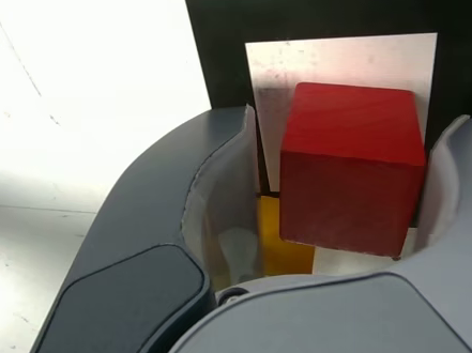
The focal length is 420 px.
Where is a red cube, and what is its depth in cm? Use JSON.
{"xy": [353, 158], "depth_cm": 11.5}
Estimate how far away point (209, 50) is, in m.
0.149
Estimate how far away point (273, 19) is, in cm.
13.7
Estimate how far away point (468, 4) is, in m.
0.121
